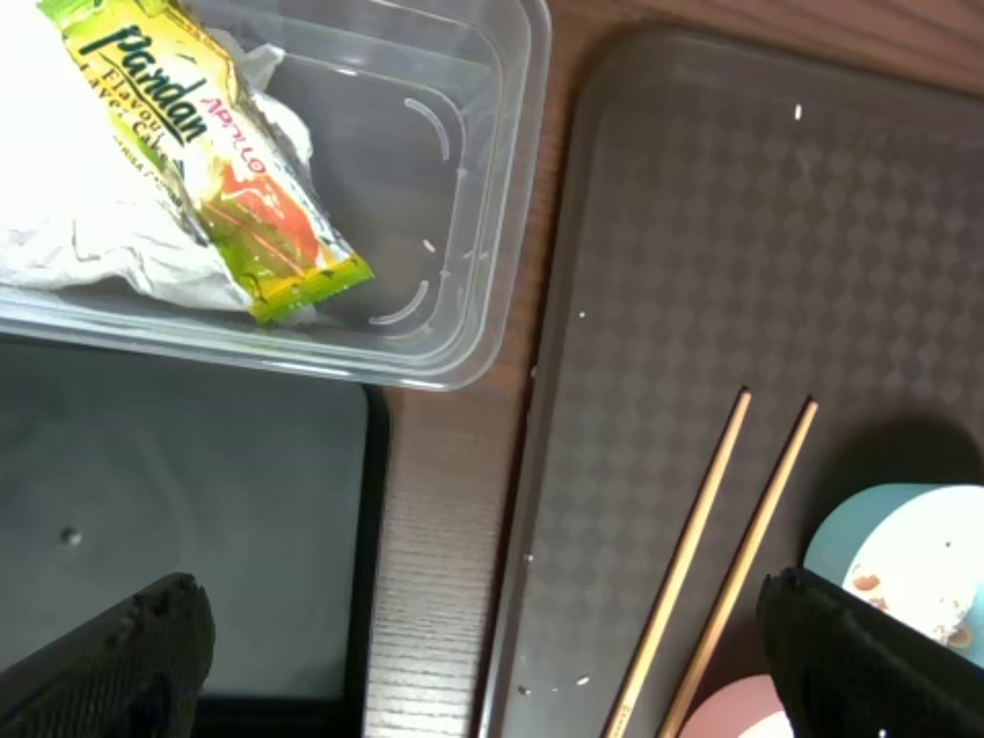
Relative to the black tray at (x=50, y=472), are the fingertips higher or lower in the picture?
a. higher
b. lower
b.
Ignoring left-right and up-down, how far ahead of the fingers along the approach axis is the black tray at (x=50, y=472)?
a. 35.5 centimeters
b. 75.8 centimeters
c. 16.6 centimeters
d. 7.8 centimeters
c.
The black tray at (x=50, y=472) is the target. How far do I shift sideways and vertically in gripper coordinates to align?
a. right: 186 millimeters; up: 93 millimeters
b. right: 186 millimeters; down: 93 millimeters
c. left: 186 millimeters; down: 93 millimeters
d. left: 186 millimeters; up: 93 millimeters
c.
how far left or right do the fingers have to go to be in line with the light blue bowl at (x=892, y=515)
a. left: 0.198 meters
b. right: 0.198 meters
b.
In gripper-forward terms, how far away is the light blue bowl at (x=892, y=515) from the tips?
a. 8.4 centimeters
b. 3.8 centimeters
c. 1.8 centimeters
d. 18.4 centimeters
d.
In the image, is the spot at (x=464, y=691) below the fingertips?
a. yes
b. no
a.
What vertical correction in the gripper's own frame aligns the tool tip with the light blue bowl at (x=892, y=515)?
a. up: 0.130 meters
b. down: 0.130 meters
b.
